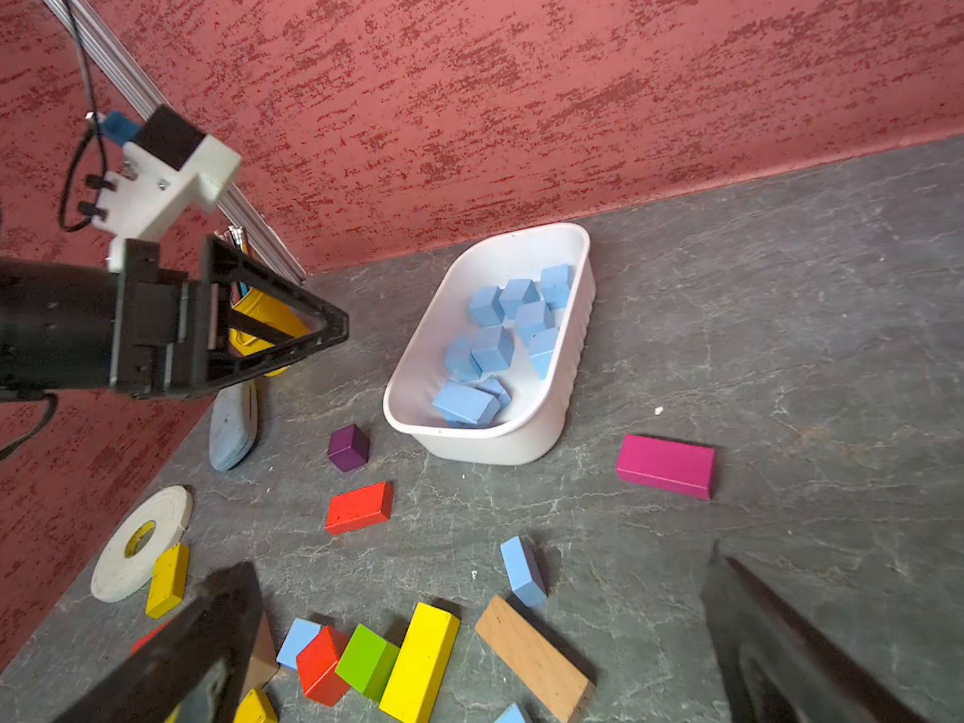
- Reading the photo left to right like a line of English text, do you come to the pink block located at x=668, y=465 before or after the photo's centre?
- After
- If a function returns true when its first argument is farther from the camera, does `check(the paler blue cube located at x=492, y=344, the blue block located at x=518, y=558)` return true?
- Yes
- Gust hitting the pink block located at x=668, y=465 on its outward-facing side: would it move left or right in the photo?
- Left
